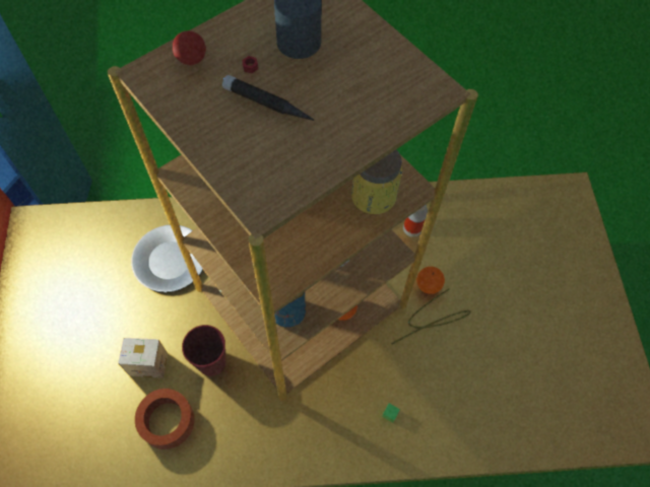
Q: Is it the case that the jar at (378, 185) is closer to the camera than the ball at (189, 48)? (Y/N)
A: N
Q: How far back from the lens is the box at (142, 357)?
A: 50.9 inches
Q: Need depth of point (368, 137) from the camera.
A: 31.0 inches
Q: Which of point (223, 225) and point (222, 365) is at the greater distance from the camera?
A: point (222, 365)
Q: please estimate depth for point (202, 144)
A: 30.7 inches
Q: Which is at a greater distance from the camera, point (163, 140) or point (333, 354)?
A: point (163, 140)
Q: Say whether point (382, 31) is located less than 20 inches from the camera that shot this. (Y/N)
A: N
